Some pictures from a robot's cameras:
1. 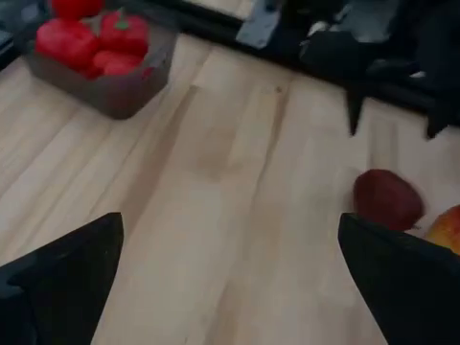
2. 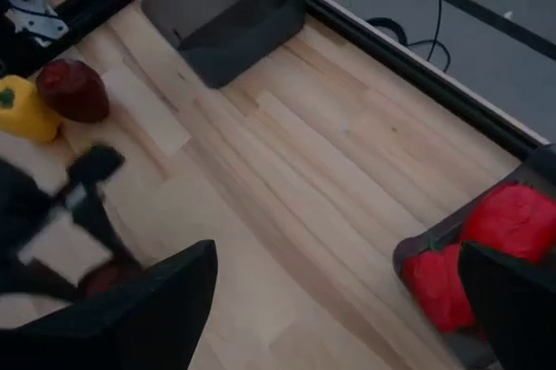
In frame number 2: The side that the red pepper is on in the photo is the right.
